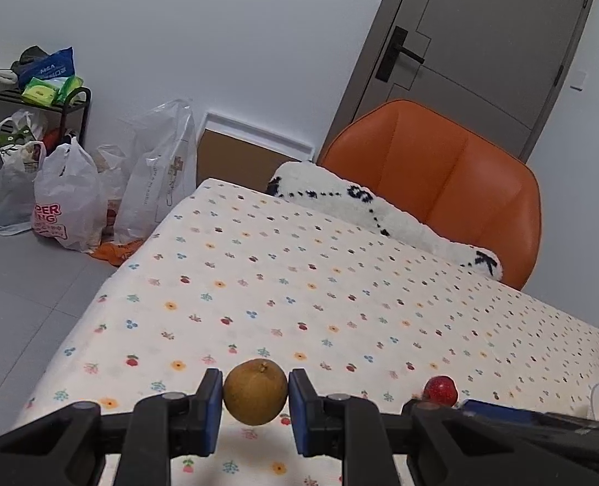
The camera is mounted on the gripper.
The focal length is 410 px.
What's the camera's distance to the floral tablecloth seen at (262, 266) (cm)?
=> approximately 33.3 cm
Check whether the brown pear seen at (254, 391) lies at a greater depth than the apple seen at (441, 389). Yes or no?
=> no
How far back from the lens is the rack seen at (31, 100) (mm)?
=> approximately 1264 mm
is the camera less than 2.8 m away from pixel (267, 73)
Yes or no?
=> yes
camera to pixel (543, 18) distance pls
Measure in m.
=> approximately 1.357 m
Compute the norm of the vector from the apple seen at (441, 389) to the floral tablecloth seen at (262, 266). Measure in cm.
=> approximately 17.0 cm
